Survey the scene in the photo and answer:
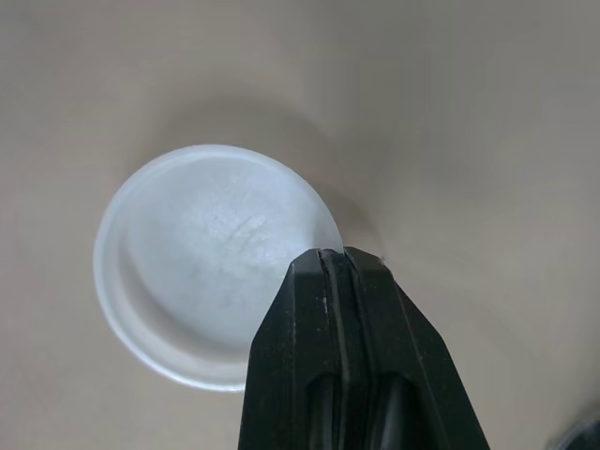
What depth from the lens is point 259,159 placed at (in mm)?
97

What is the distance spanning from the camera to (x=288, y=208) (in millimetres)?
101

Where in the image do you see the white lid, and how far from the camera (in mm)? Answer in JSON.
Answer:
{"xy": [202, 253], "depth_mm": 104}

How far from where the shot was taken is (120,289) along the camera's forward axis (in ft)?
0.334

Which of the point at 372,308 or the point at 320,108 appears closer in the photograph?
the point at 372,308

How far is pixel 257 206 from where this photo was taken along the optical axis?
0.101 metres

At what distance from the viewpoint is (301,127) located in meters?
0.103

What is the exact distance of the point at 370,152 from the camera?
0.341ft

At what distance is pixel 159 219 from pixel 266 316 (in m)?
0.048

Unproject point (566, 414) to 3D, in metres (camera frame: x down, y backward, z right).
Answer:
(0.059, -0.113, 0.083)

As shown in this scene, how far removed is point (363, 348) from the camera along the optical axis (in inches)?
2.38

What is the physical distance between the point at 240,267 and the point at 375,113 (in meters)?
0.058

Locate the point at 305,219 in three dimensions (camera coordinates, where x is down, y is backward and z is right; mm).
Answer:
(-1, -101, 1)

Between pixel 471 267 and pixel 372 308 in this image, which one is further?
pixel 471 267

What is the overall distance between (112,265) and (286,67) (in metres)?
0.073

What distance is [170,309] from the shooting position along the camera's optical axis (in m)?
0.105
